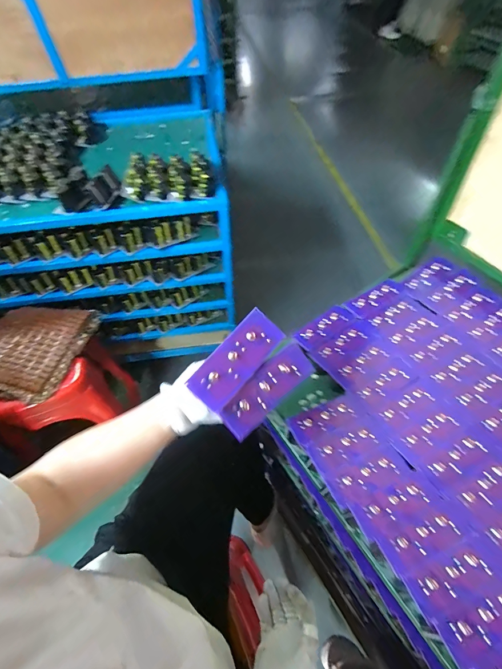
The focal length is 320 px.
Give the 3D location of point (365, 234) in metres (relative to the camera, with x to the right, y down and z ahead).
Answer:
(0.706, -0.611, 2.084)

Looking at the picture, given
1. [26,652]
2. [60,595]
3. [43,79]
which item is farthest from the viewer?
[43,79]

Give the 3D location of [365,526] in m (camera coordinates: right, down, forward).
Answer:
(0.164, 0.279, 0.446)

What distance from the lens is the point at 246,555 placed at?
866 mm

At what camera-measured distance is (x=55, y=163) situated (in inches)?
34.11

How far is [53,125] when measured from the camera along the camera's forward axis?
100.9 centimetres

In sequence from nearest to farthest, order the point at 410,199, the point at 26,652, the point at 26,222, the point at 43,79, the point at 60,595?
the point at 26,652 → the point at 60,595 → the point at 26,222 → the point at 43,79 → the point at 410,199

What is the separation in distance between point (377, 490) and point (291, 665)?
24.9 centimetres

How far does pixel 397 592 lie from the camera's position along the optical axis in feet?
1.48

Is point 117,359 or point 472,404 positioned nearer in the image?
point 472,404

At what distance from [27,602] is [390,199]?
9.541 feet

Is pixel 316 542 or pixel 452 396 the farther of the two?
pixel 316 542

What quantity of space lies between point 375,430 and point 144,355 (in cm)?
96.7

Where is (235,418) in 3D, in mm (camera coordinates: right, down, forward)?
(-20, 108, 394)

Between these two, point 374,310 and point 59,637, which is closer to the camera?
point 59,637

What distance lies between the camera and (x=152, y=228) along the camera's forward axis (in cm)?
88.3

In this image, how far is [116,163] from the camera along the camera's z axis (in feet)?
3.42

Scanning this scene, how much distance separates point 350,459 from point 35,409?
76.2 cm

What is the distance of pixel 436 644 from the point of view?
40.8cm

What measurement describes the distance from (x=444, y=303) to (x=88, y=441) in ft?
2.40

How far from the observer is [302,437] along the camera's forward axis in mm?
532

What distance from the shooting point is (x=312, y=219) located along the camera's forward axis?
2126 millimetres

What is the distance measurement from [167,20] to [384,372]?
1173 millimetres
